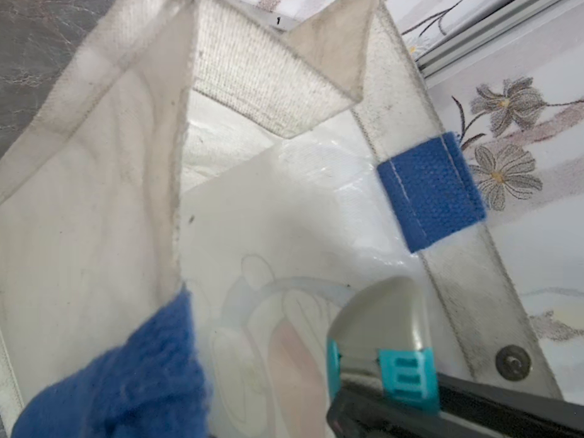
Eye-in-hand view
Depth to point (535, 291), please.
It's about 76.9 cm away.
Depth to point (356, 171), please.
It's about 19.6 cm away.
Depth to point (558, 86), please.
It's about 70.3 cm away.
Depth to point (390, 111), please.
It's about 19.5 cm away.
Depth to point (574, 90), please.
It's about 69.2 cm away.
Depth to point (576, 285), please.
It's about 73.3 cm away.
